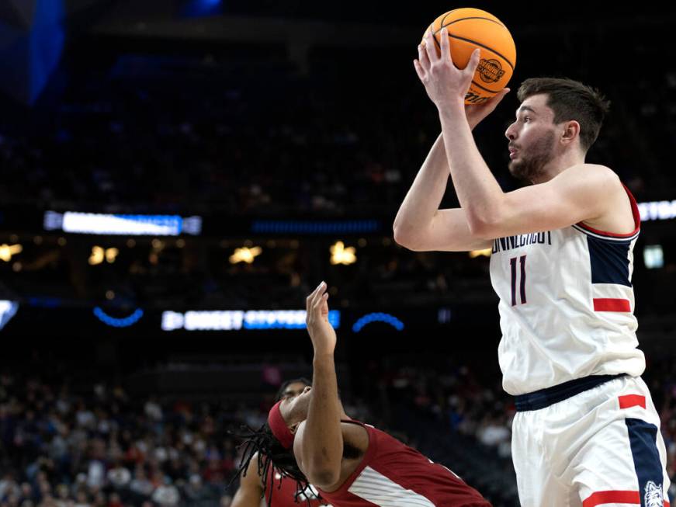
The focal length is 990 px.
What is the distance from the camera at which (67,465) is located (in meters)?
19.3

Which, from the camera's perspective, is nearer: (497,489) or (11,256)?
(497,489)

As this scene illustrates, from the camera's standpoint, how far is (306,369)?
2778 cm

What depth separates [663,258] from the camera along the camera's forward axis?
94.1ft

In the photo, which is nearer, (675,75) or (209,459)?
(209,459)

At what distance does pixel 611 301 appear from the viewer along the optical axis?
3.46m

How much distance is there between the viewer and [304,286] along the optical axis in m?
28.4

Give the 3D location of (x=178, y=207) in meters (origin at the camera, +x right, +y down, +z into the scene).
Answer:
(-4.30, -1.24, 26.78)

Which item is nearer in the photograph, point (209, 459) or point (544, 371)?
point (544, 371)

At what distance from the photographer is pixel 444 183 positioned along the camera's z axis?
3.87 m

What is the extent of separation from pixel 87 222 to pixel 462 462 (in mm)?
11698

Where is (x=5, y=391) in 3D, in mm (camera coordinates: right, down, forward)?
(-7679, 3187, 22914)

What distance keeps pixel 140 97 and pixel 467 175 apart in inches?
1187

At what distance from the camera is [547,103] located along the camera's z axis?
12.0 ft

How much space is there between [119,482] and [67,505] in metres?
1.51

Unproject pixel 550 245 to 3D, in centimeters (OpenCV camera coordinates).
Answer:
(76, -3, 353)

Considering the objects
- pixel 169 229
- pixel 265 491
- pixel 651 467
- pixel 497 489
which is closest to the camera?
pixel 651 467

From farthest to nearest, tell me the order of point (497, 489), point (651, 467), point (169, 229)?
point (169, 229)
point (497, 489)
point (651, 467)

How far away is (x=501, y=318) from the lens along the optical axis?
376 cm

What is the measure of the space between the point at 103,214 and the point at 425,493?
23.2m

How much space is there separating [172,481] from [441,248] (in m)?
16.4

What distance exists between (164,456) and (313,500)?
50.7 ft

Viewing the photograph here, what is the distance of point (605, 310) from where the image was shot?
3442 millimetres
